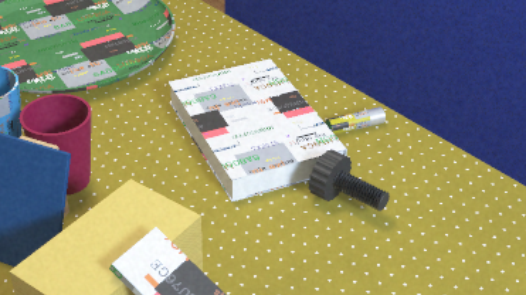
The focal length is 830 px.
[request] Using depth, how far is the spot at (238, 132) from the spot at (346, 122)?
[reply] about 122 mm
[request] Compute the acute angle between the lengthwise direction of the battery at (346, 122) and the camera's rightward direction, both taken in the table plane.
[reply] about 22°
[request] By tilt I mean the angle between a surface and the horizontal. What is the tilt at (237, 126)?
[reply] about 0°
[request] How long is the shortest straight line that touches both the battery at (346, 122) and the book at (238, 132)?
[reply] about 12 mm
